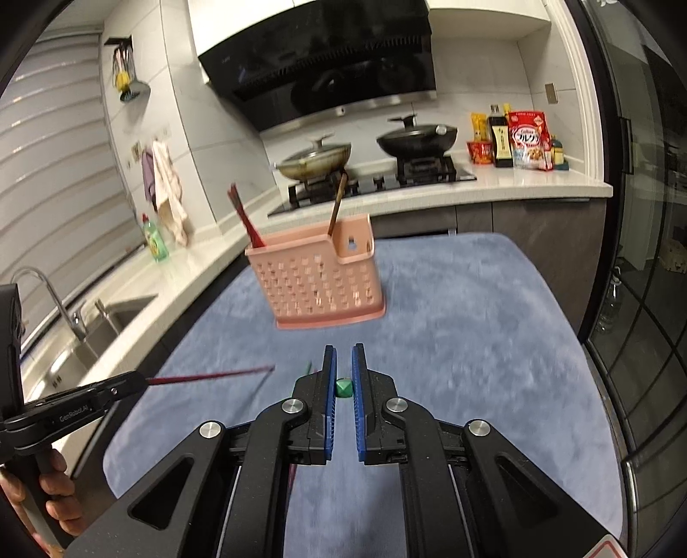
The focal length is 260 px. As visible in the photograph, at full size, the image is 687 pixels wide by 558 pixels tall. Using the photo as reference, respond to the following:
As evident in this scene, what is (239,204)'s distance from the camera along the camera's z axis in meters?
0.392

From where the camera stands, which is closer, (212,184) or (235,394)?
(235,394)

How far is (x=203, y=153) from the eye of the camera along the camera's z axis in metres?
0.809

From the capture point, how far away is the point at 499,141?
2.629 ft

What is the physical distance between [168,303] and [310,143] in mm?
1065

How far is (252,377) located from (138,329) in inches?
13.38

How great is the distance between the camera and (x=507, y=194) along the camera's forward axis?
65.3 centimetres

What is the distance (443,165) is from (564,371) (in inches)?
35.18

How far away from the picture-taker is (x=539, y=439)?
7.11 inches

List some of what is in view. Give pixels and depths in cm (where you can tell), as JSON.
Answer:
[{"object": "green chopstick", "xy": [344, 389], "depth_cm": 10.8}, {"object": "glass door", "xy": [644, 301]}, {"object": "basket", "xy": [318, 279], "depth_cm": 38.0}]

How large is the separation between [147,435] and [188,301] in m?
0.366

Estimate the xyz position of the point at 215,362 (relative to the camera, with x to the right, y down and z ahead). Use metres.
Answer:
(-0.221, 0.125, 0.401)

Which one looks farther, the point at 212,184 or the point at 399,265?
the point at 212,184

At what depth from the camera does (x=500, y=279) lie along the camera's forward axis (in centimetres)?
40.5

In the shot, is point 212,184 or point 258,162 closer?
point 212,184

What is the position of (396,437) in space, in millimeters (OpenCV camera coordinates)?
(14, 41, 65)

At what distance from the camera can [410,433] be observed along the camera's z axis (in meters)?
0.061

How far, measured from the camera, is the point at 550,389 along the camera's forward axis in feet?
0.721
